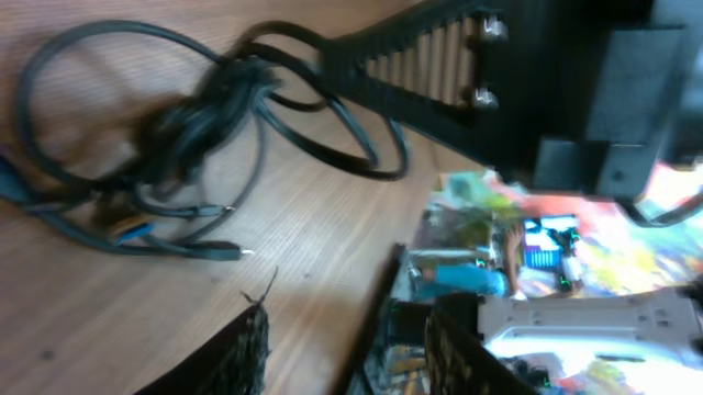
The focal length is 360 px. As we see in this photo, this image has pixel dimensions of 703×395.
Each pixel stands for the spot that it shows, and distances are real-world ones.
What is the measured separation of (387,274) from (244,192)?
34.6 cm

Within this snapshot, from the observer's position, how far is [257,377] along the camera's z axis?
0.09 m

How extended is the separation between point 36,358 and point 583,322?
1.395 feet

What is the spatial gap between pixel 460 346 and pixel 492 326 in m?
0.38

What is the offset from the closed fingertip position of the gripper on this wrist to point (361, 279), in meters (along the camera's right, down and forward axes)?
(0.015, 0.079, 0.403)

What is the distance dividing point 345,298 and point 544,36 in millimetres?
394

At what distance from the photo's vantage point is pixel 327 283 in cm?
41.4

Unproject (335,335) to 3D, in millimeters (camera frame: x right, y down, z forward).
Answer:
(-20, 164, 427)

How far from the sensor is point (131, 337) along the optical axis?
0.685 feet

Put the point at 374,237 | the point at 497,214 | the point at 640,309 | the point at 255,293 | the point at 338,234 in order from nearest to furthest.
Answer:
the point at 255,293
the point at 640,309
the point at 338,234
the point at 374,237
the point at 497,214

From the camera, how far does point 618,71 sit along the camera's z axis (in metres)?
0.09

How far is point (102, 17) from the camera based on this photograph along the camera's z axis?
0.20 m

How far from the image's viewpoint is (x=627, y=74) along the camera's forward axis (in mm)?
92

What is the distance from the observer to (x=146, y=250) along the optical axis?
21.9 cm

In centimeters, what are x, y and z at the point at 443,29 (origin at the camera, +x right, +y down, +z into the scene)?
(3.1, -5.8, 12.1)

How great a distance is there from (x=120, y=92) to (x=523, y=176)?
22.0 centimetres

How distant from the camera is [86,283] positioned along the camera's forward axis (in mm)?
189

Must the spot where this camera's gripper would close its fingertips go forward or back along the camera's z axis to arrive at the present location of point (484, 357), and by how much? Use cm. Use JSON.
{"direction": "back", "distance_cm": 2.8}

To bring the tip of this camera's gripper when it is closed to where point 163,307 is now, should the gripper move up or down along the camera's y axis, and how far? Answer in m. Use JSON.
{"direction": "down", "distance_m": 0.037}

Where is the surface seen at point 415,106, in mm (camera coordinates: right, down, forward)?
(23, -34, 131)

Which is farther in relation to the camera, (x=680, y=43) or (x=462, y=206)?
(x=462, y=206)

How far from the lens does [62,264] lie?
0.18m

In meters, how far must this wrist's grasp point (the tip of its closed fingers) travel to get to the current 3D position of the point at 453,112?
0.08

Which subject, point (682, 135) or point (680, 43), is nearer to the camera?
point (680, 43)

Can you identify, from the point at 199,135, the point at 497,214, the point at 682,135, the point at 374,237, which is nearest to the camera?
the point at 682,135

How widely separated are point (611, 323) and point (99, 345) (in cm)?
41.2

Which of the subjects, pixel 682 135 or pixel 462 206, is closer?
pixel 682 135
